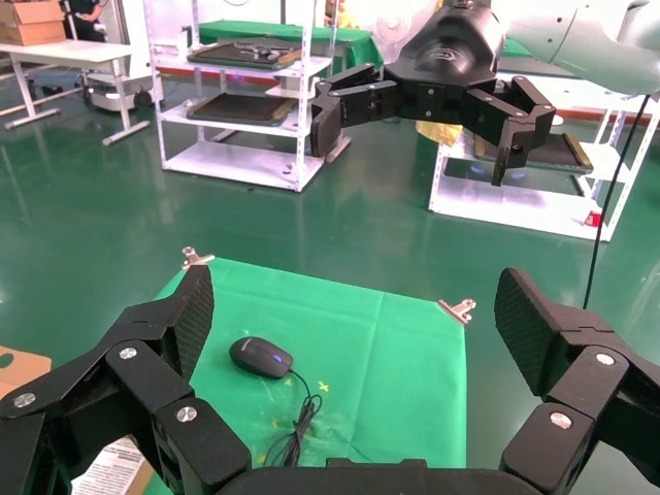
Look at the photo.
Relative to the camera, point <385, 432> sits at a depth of 65.1 cm.
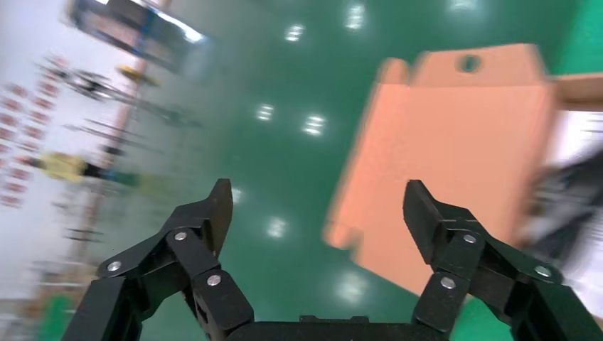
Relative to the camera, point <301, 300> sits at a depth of 51.4 cm.
